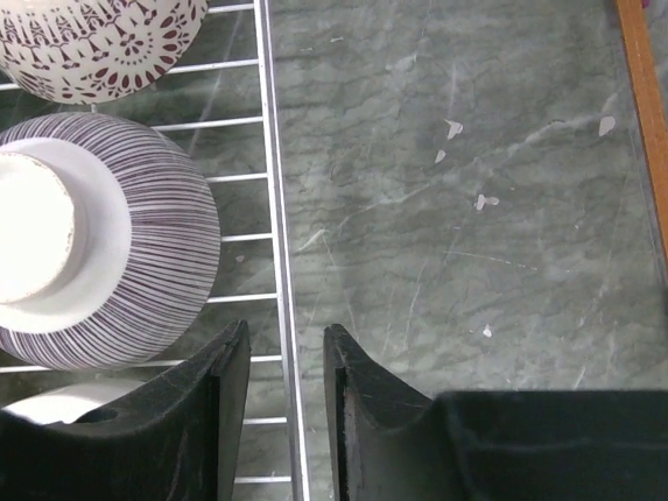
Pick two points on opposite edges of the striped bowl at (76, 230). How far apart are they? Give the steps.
Physical size ≈ 9.9 cm
Opposite edges: (76, 113), (76, 369)
Apparent size = 369 − 113 = 256 px
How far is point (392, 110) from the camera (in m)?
0.243
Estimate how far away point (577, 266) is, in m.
0.233
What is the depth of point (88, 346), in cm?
16.9
